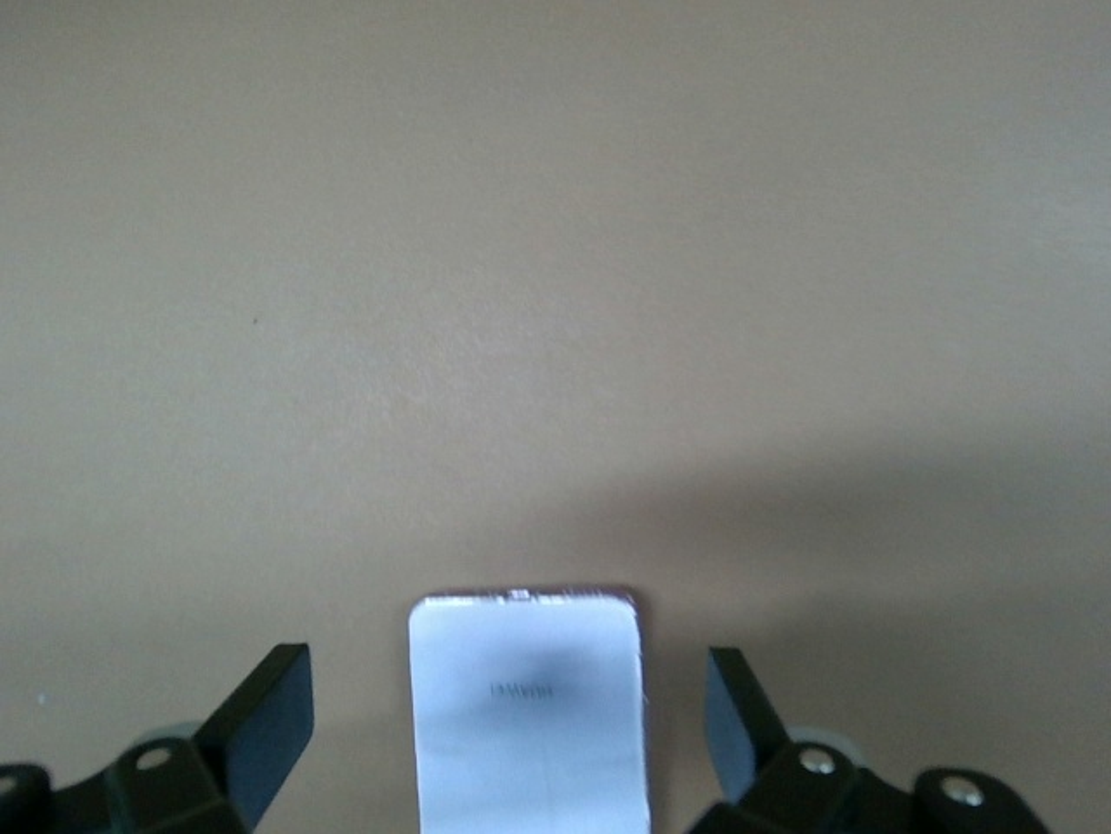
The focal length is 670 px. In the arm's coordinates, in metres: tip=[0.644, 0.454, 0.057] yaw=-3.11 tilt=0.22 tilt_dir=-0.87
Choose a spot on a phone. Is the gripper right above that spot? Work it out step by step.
Phone: pixel (526, 676)
Spot straight below the gripper: (545, 618)
Offset right in the picture: about -0.006 m
Offset up in the picture: about -0.018 m
Picture right, in the arm's axes = (cos(yaw), sin(yaw)) = (cos(-3.11), sin(-3.11)) = (-1.000, -0.032)
Picture up, in the arm's axes = (-sin(yaw), cos(yaw)) = (0.032, -1.000)
Move = offset right * picture right + offset up * picture up = -0.006 * (-1.000, -0.032) + (-0.018) * (0.032, -1.000) = (0.005, 0.018) m
Goal = tip + move = (0.644, 0.454) + (0.005, 0.018) = (0.649, 0.472) m
Distance to move = sqrt(0.005^2 + 0.018^2) = 0.019 m
Lined up (within 0.02 m)? 0.019 < 0.02, so yes
